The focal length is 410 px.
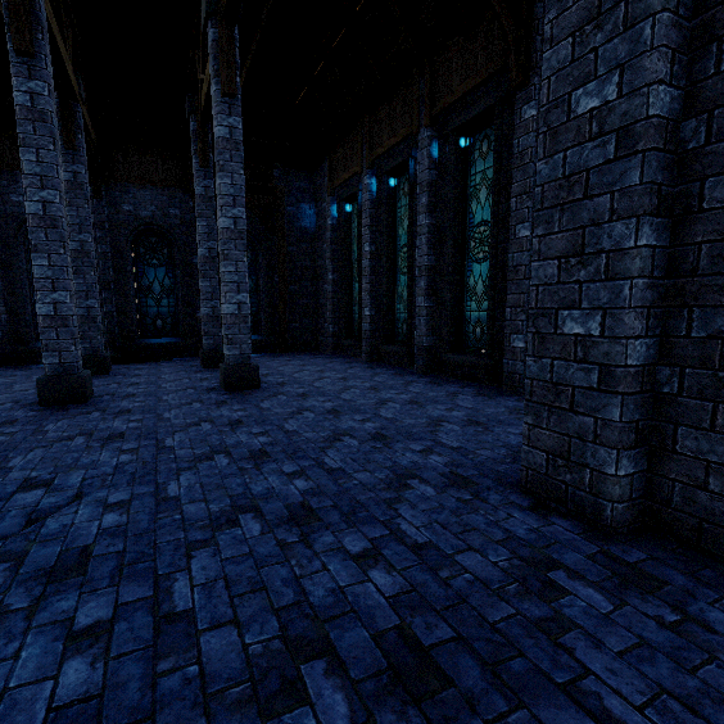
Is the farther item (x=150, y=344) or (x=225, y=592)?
(x=150, y=344)

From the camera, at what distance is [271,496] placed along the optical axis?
3.40 metres

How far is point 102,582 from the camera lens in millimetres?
2269

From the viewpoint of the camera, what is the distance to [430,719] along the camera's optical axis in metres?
1.51

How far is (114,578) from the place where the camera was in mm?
2304

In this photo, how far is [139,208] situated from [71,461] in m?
12.3

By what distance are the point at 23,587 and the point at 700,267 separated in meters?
4.38

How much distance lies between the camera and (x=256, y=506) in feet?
10.5

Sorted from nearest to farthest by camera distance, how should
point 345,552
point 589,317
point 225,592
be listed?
1. point 225,592
2. point 345,552
3. point 589,317

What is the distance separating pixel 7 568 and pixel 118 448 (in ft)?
7.66

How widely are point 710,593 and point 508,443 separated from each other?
2.60 m

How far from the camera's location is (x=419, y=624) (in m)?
1.99

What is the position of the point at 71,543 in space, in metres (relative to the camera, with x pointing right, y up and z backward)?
(-1.96, -1.23, -2.66)

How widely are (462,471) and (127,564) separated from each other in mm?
2858

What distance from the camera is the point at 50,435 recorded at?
511 cm

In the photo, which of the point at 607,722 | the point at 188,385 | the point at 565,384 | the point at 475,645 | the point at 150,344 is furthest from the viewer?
the point at 150,344

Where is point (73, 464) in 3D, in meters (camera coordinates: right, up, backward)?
(-3.00, -1.06, -4.12)

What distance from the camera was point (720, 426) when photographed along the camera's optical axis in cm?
252

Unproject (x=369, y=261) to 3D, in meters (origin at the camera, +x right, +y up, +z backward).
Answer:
(0.19, 3.06, -12.65)

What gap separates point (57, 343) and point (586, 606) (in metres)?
8.07

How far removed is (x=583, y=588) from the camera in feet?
7.47

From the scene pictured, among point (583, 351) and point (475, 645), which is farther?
point (583, 351)

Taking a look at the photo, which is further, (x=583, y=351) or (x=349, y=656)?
(x=583, y=351)
